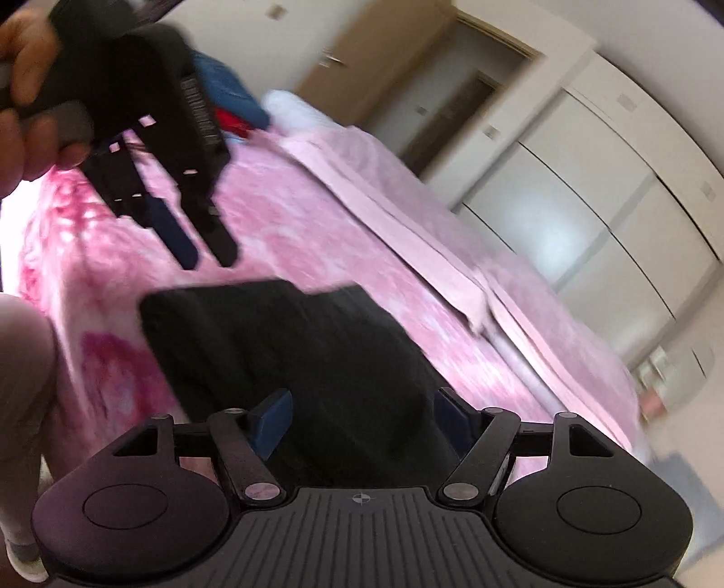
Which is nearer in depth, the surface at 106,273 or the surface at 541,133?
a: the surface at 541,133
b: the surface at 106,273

b

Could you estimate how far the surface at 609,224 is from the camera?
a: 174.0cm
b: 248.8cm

a

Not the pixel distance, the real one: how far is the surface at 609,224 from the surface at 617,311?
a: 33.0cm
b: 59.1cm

b

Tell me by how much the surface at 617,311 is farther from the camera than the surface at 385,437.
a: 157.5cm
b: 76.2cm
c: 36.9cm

a

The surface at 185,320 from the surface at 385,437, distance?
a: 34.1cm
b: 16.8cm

b

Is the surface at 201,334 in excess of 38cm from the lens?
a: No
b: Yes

a

